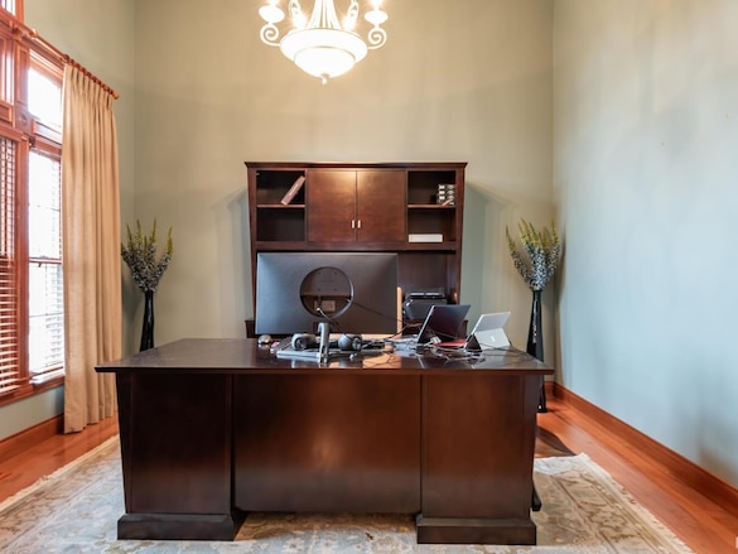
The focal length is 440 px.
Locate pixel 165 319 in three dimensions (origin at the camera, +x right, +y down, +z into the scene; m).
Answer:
(-1.95, 0.41, 4.26)

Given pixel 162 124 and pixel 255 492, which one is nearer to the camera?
pixel 255 492

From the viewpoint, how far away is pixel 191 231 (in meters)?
4.27

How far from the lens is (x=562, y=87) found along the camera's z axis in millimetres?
4063

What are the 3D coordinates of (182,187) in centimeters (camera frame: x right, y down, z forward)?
(-180, -86, 426)

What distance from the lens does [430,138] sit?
4242 millimetres

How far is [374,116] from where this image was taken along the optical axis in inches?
167

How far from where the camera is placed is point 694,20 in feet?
7.66

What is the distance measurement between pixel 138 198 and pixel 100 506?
3.01 m

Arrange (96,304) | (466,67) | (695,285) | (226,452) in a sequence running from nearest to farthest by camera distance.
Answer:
(226,452) → (695,285) → (96,304) → (466,67)

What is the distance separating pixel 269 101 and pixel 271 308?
3.06 meters

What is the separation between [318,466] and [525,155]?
11.7 ft

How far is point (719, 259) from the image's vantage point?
2.14 metres

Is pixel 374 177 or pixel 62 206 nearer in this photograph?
pixel 62 206

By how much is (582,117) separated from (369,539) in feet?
11.6

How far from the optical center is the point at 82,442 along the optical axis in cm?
298

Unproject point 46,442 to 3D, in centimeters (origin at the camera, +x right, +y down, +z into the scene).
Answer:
(-216, 111, 297)

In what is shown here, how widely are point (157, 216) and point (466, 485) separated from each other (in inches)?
148

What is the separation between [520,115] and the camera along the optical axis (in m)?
4.25

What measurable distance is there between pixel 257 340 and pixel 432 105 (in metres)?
3.00

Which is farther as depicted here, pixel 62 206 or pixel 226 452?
pixel 62 206

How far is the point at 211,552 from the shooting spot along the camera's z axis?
5.69ft

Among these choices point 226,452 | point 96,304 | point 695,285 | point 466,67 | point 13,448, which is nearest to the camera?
point 226,452
